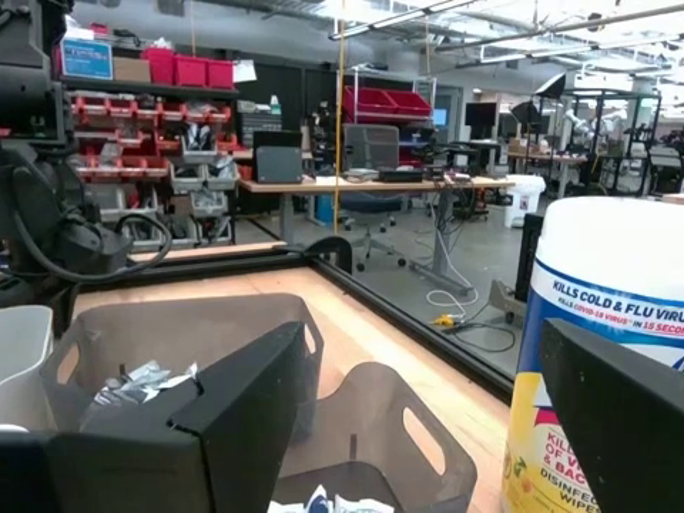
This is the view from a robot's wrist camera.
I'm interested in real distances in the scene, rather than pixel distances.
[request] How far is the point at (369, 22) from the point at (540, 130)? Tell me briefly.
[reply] Roughly 207.0 cm in a straight line.
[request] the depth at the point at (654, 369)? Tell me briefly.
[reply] Maybe 7.2 cm.
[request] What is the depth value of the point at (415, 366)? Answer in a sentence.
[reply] It's about 48.9 cm away.
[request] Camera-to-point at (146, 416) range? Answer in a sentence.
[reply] It's 6.3 cm away.
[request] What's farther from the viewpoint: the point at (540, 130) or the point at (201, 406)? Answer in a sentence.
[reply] The point at (540, 130) is the more distant one.
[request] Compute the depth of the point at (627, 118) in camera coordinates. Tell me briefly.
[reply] 455.6 cm from the camera.
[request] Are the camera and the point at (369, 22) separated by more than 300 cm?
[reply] yes
